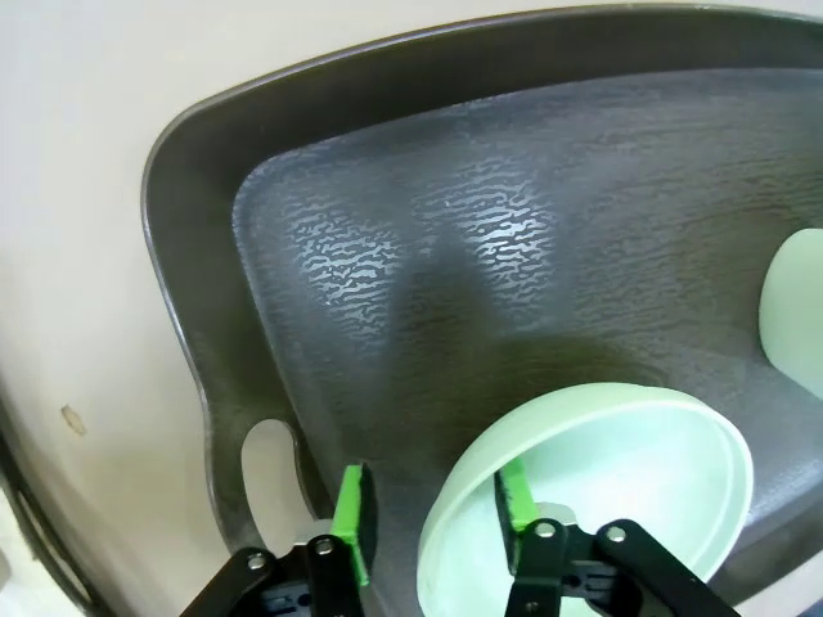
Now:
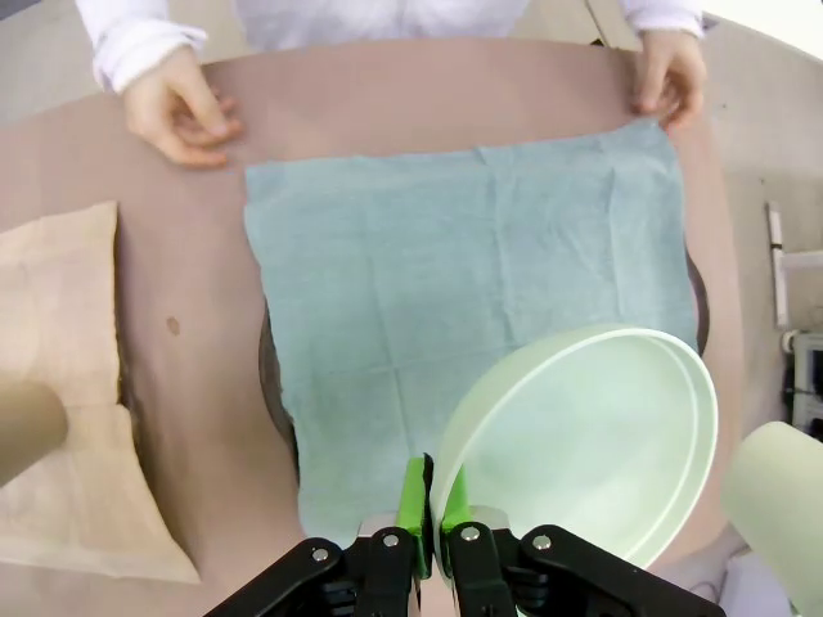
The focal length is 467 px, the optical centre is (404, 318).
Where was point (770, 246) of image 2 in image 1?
out of view
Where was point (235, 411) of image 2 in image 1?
hidden
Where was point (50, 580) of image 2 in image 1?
out of view
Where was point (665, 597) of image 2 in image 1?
on the gripper
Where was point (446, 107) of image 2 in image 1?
out of view
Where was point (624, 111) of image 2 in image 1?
out of view
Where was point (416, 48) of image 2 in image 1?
out of view
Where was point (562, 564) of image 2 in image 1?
on the gripper
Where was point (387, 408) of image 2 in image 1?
hidden
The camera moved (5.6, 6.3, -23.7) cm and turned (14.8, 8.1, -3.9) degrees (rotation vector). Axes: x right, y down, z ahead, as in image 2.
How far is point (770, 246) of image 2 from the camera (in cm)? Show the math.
Match in image 1: out of view, so can't triangulate
Estimated depth ≈ 138.9 cm
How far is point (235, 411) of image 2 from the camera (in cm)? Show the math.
Match in image 1: hidden, so can't triangulate
Estimated depth ≈ 37.1 cm
